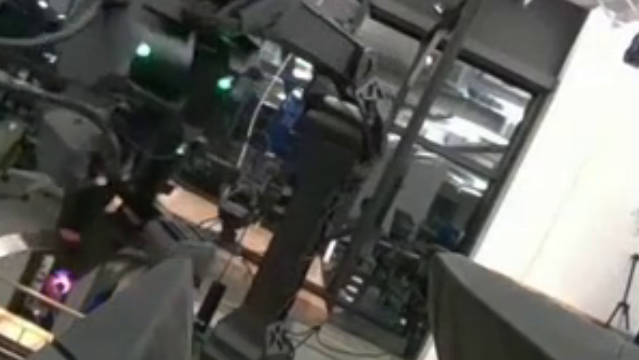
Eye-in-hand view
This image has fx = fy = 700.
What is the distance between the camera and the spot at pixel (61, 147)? Around 18.3 inches.
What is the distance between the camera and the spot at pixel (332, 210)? Around 27.8 inches.
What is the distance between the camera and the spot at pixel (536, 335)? Around 3.1 inches.
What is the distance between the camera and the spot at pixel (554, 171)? Around 180.7 inches.
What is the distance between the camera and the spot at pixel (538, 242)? Around 179.5 inches.
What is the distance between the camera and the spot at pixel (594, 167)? Around 178.3 inches.
